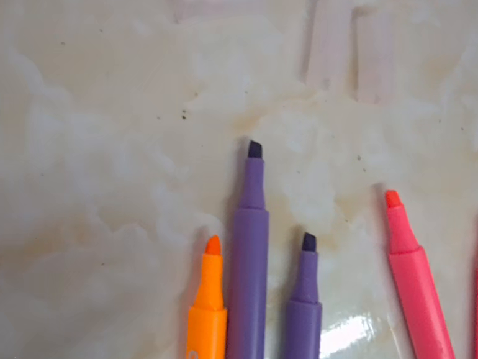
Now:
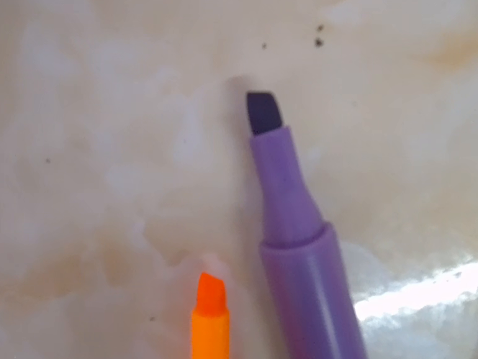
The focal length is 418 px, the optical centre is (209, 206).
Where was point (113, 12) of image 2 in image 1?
[83, 100]
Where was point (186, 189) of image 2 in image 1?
[121, 188]
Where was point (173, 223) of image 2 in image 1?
[114, 207]
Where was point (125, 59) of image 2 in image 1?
[88, 123]
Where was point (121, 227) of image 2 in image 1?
[84, 211]
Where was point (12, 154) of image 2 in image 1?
[21, 172]
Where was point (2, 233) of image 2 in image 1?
[10, 218]
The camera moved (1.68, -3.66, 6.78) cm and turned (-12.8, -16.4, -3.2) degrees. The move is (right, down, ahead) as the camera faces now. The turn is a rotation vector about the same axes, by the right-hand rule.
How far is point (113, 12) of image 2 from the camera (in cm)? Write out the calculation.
In image 1: (83, 100)
Lens distortion: small, but non-square pixels can throw off triangulation
Estimated depth ≈ 7.3 cm
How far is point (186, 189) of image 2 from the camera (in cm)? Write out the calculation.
In image 1: (121, 188)
Lens distortion: small
Without the rotation = (121, 188) rotated by (12.8, 16.4, 3.2) degrees = (245, 91)
Parallax in y = 91 − 189 = -98 px
Pixels from centre = 91 − 206 = -115 px
Depth = (focal length × move down − pixels from centre × move ahead) ÷ parallax = (418 × (-3.66) − (-115) × 6.78) ÷ (-98) = (-1529.88 − (-779.7)) ÷ (-98) = -750.18 ÷ (-98) = 7.7 cm
